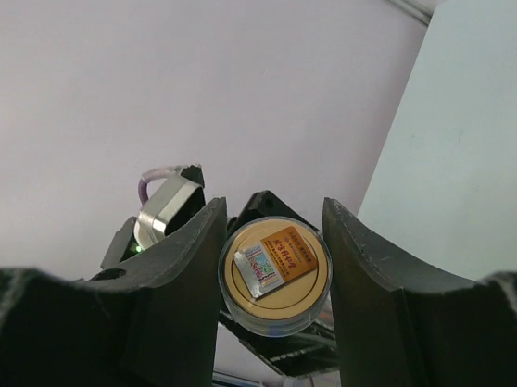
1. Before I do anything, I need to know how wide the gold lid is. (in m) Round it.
0.04
